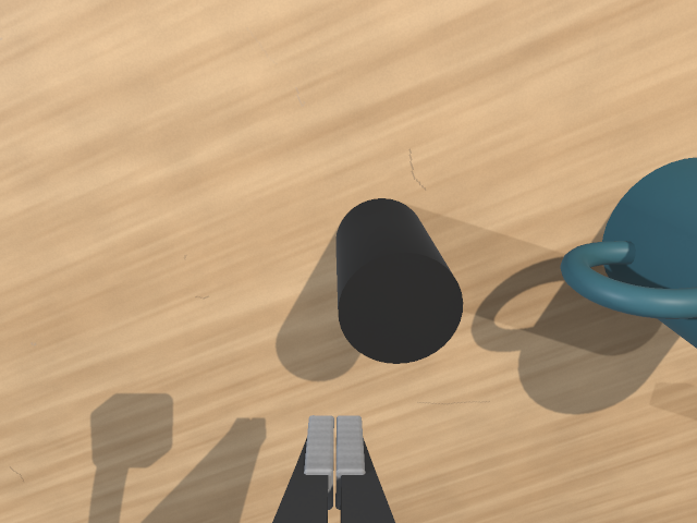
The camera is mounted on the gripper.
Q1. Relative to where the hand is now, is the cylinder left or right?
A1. Right.

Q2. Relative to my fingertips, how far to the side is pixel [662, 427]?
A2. Right by 18.1 cm.

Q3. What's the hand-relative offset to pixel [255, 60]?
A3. Left by 3.1 cm, then up by 9.9 cm, then forward by 9.3 cm.

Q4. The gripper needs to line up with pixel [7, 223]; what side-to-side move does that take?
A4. Left by 14.2 cm.

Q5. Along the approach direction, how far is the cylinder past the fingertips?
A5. 2.9 cm.

